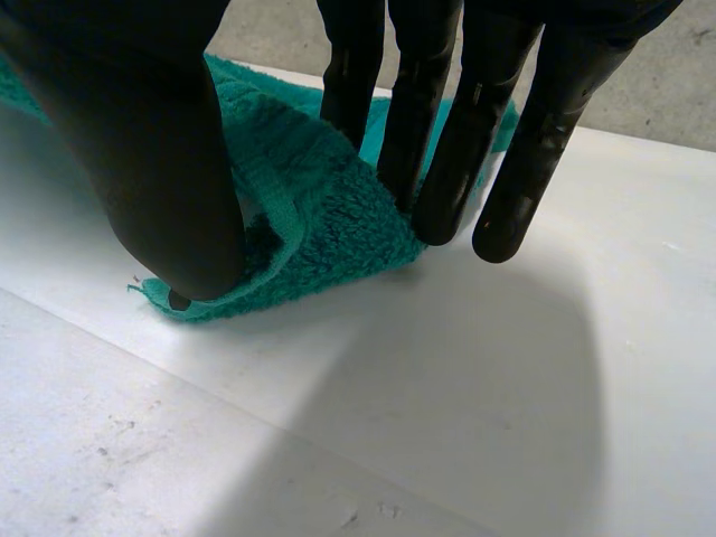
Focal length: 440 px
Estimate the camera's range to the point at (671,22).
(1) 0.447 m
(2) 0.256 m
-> (1) 0.447 m
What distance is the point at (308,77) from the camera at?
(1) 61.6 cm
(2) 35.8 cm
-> (1) 61.6 cm
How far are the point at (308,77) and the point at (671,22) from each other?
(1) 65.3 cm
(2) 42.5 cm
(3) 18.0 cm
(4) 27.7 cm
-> (2) 42.5 cm
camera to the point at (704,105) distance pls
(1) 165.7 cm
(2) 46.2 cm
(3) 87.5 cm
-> (2) 46.2 cm
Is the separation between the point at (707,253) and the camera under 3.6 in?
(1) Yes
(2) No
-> (2) No
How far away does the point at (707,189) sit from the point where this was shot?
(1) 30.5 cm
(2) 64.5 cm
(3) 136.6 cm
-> (1) 30.5 cm
